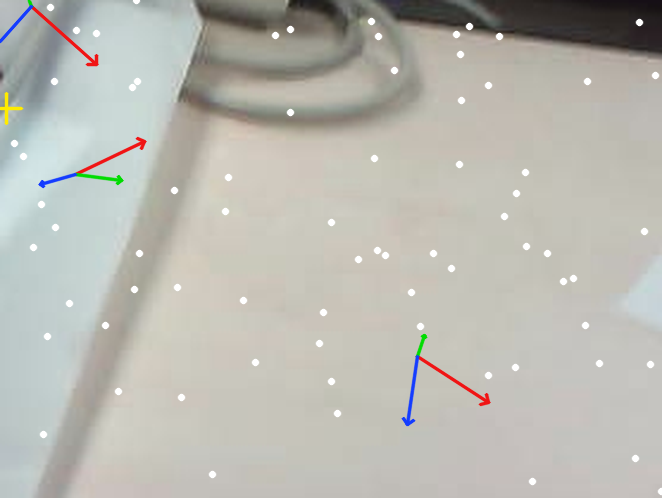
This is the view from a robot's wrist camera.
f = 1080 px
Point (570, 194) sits 416 millimeters from the camera.
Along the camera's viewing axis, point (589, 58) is 513 millimeters out.
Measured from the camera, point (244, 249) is 362 millimeters away.
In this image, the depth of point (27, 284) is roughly 301 millimeters.
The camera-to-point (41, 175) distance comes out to 332 millimeters.
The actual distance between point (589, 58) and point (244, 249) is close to 232 millimeters.
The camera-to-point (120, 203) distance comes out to 337 millimeters.
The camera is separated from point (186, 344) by 322 millimeters.
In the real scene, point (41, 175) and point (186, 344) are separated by 70 millimeters, point to point.
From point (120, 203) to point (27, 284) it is 47 millimeters.
